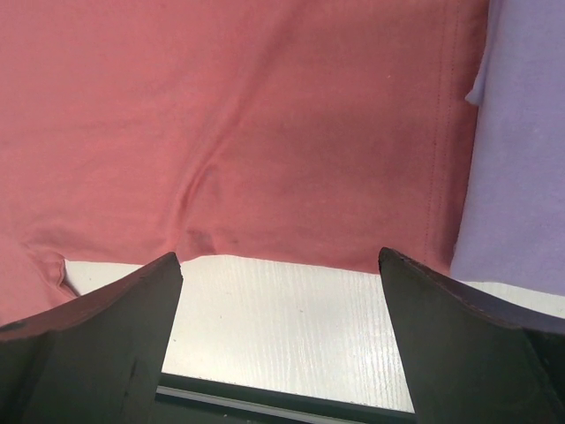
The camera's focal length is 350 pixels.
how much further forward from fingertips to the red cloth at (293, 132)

0.106 metres

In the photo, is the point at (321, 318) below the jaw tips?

yes

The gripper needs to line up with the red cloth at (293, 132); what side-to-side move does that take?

0.008 metres to the right

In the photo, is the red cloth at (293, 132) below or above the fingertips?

above

